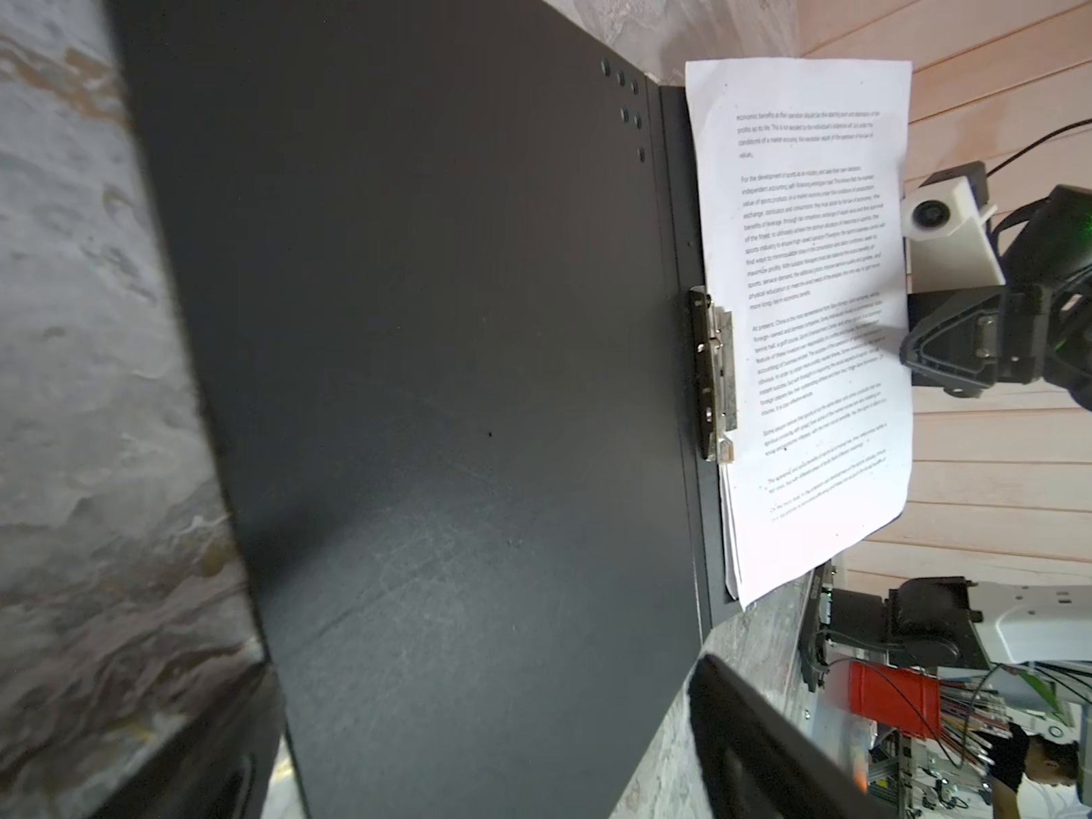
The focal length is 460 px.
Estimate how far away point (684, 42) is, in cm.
28.0
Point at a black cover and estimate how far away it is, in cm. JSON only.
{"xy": [410, 172], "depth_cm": 12.5}
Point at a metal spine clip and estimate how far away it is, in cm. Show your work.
Position in the image: (710, 319)
Endpoints: (709, 297), (722, 463)
Span in the image = √((722 - 709)² + (463 - 297)²) = 167 px
True span ≈ 9.3 cm
Distance = focal length × true span / span in the image = 460 × 9.3 / 167 = 25.6 cm
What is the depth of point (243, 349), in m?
0.093
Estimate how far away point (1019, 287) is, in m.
0.318
